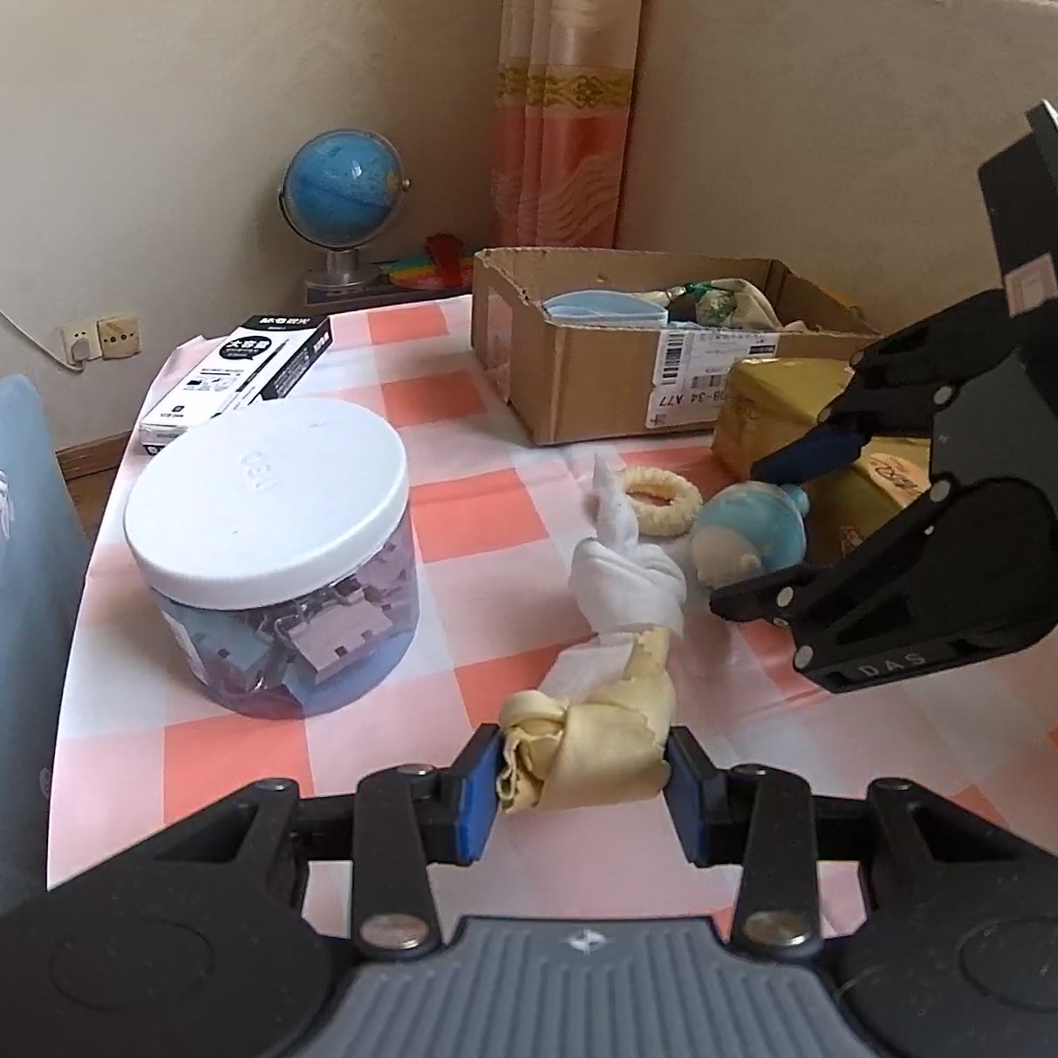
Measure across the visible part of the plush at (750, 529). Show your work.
Physical size ~ 4.9 cm
Edge pixels: (690, 547), (806, 513)
Size in the image = sqrt((806 - 690)**2 + (547 - 513)**2) = 121 px
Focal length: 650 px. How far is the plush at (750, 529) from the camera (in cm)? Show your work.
Distance = focal length * physical size / size in the image = 650 * 4.9 / 121 = 26.3 cm
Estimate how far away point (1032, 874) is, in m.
0.06
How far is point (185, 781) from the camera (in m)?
0.18
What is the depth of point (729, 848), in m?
0.10
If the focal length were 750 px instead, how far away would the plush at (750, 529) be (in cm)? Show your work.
Distance = focal length * physical size / size in the image = 750 * 4.9 / 121 = 30.4 cm
